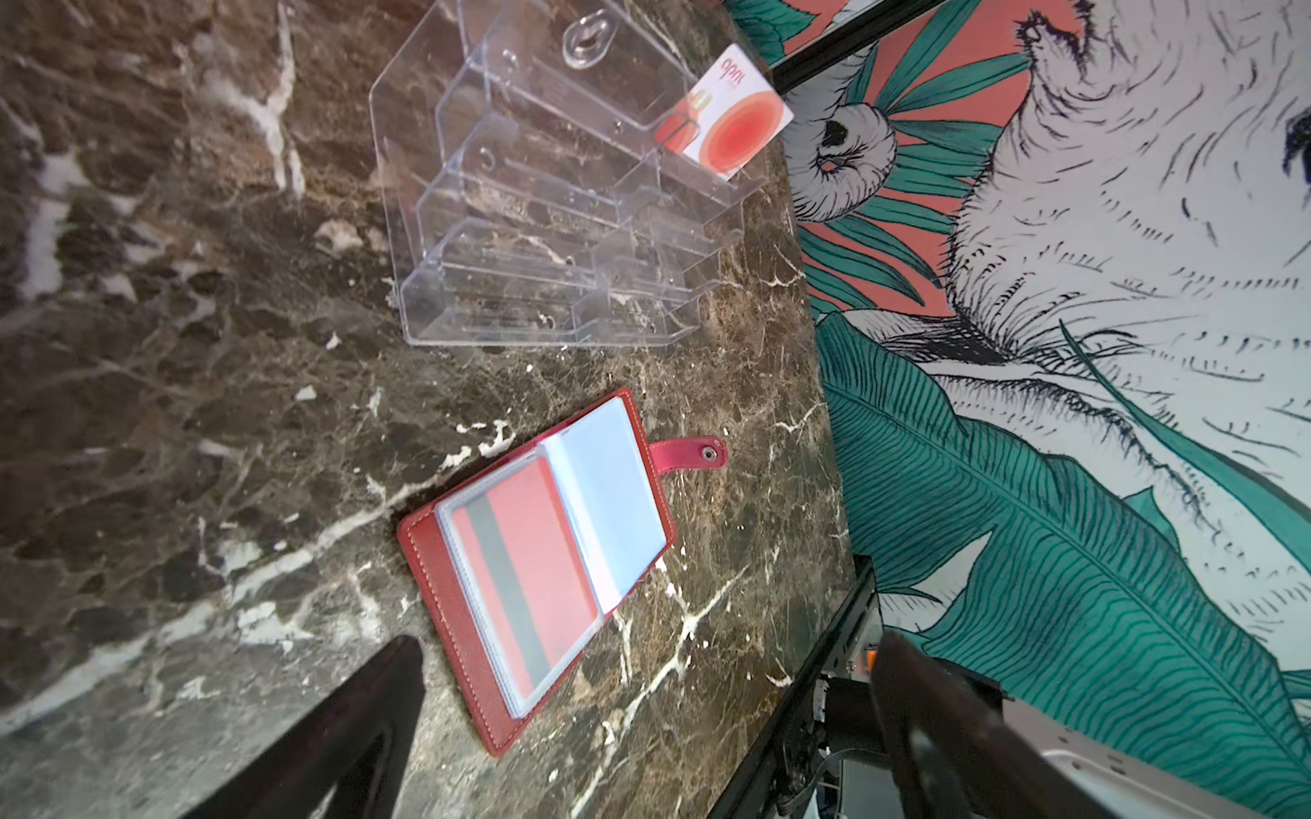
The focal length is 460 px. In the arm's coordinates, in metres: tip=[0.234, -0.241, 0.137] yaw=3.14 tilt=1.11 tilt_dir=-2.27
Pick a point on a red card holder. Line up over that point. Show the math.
Red card holder: at (685, 453)
Going straight down, the gripper lands at: (363, 613)
Error right in the image ≈ 0.174 m
Error up in the image ≈ 0.074 m
Image right, in the arm's axes = (cos(yaw), sin(yaw)) = (cos(3.14), sin(3.14)) = (-1.000, 0.002)
Image up, in the arm's axes = (-sin(yaw), cos(yaw)) = (-0.002, -1.000)
Move = error right × image right + error up × image up = 0.174 × (-1.000, 0.002) + 0.074 × (-0.002, -1.000) = (-0.174, -0.074) m
New position = tip + move = (0.234, -0.241) + (-0.174, -0.074) = (0.060, -0.315) m
Distance to move = √((-0.174)² + (-0.074)²) = 0.189 m
Lined up before moving (within 0.02 m)? 0.189 ≥ 0.02, so no
